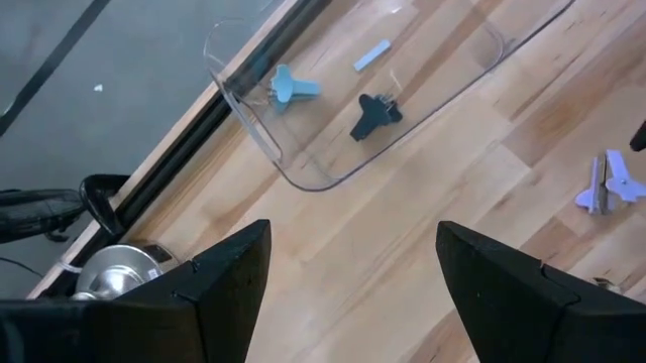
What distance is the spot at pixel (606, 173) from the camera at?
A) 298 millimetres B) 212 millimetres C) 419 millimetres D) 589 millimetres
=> A
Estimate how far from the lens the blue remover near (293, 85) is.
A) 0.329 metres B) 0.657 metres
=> A
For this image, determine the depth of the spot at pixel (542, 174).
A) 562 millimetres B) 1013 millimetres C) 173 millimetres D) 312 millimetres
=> D
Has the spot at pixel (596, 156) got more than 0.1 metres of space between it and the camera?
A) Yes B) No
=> A
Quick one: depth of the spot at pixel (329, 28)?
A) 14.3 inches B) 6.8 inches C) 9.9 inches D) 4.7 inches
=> A
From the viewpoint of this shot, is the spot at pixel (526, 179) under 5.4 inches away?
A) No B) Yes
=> A
